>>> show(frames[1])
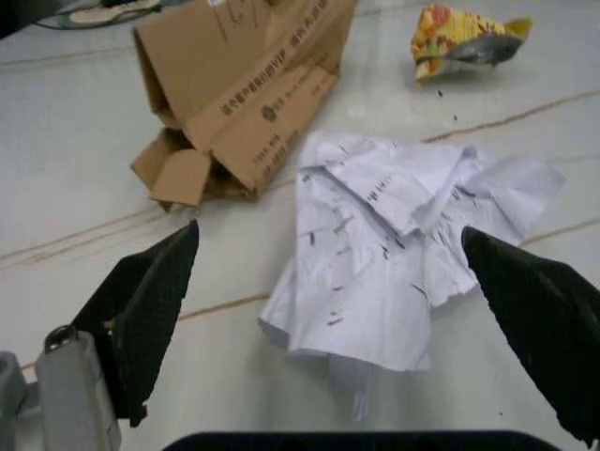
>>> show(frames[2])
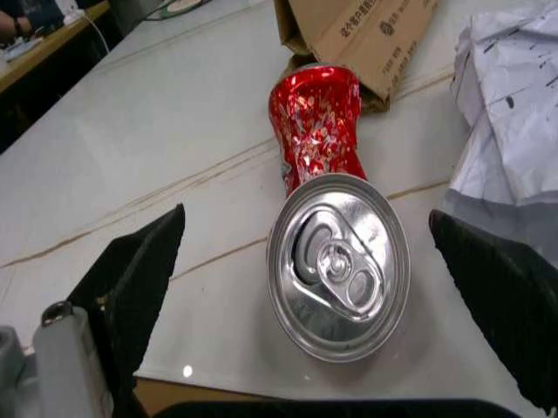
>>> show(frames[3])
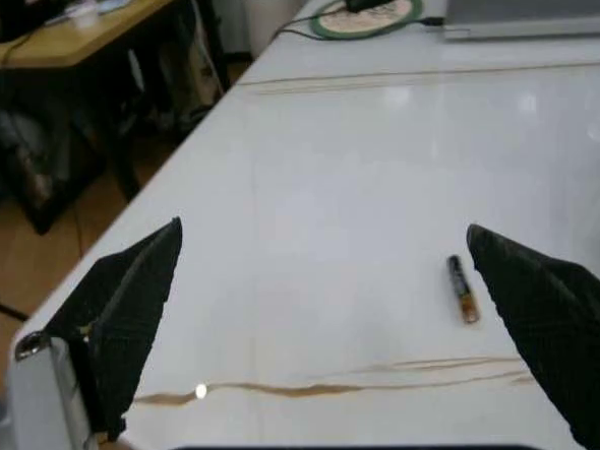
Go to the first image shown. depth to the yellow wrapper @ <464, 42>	10.9 inches
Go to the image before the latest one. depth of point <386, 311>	4.1 inches
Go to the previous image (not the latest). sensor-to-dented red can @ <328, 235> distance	4.4 inches
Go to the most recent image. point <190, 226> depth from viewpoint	13.3 inches
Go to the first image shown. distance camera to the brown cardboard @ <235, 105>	9.5 inches
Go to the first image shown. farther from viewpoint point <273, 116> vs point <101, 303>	point <273, 116>
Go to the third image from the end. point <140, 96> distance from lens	13.5 inches
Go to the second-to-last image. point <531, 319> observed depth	2.8 inches
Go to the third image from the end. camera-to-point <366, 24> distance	16.5 inches
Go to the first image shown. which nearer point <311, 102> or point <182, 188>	point <182, 188>
